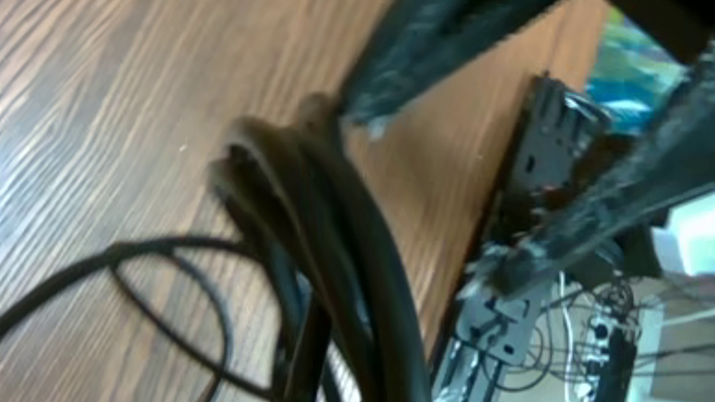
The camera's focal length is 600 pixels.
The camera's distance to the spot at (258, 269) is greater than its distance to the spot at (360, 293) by 32 centimeters.
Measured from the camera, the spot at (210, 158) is 40 centimeters away.
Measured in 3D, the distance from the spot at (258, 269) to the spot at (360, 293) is 33 centimeters.
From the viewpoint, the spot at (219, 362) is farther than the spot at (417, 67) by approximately 27 centimeters.
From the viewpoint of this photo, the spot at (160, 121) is 39 centimeters away.
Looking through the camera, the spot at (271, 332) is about 41 centimeters away.
